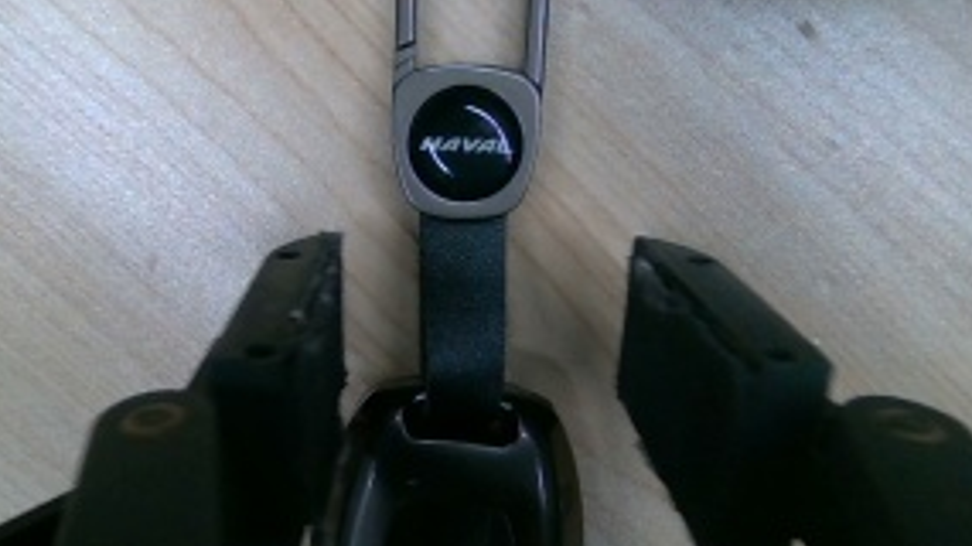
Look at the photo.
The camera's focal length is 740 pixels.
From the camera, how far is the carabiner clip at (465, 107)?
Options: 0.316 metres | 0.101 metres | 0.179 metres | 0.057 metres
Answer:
0.101 metres
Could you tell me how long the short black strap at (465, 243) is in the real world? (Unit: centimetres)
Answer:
2.8 centimetres
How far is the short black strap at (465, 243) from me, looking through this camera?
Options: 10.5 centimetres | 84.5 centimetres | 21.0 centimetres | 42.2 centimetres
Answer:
10.5 centimetres
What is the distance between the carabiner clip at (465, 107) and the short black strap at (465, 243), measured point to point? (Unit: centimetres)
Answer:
1.9 centimetres
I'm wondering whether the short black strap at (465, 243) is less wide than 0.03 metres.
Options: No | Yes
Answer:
Yes
